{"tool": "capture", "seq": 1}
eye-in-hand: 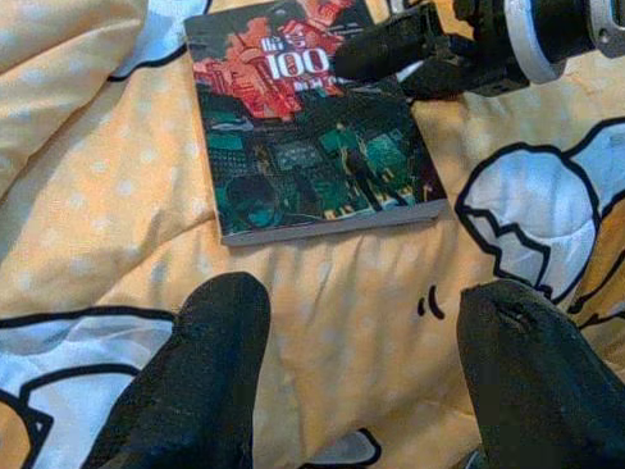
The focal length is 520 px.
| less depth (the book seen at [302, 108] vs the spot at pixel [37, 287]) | the spot at pixel [37, 287] |
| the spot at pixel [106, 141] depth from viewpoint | 32 cm |
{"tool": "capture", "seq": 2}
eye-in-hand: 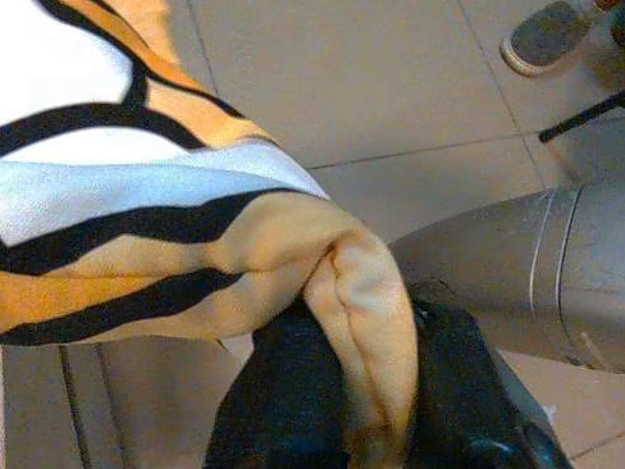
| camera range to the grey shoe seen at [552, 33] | 106 cm |
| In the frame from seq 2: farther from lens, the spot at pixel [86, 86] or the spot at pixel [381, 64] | the spot at pixel [381, 64] |
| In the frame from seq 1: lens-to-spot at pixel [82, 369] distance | 29 cm |
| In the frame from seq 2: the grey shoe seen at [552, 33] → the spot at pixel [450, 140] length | 37 cm |
